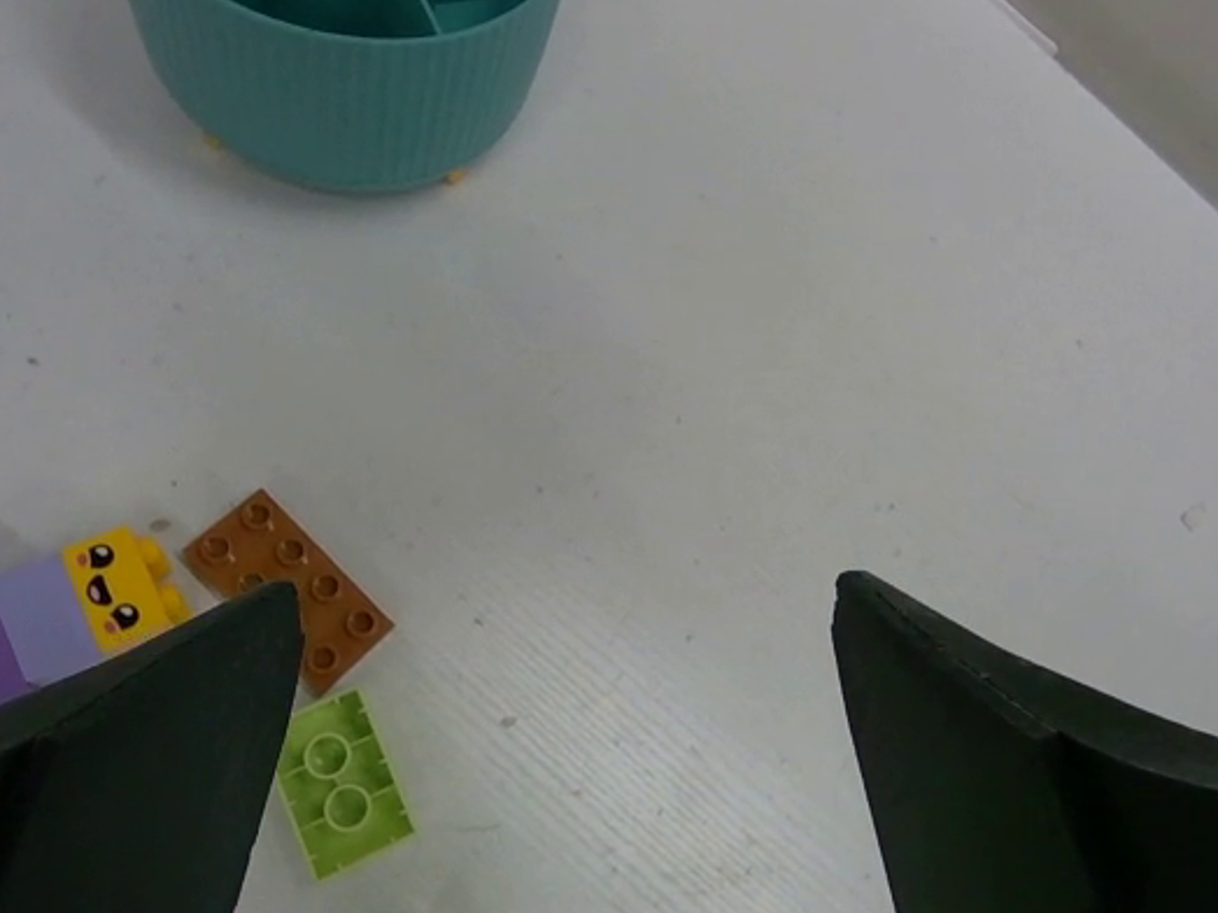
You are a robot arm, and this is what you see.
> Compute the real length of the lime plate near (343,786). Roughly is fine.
About 5 centimetres.
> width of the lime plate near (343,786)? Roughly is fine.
That'd be about 3 centimetres.
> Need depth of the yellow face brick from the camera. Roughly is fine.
Estimated at 26 centimetres.
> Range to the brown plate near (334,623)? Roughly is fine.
About 29 centimetres from the camera.
